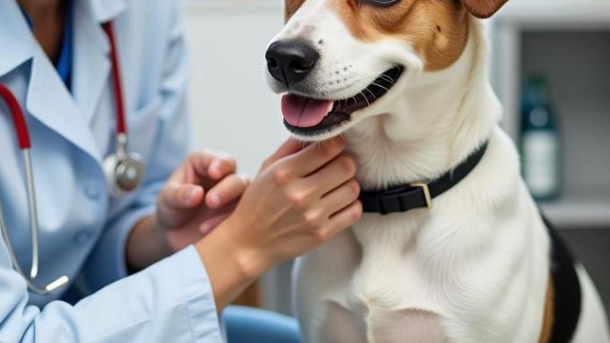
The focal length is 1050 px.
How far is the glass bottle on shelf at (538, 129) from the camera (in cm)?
234.6
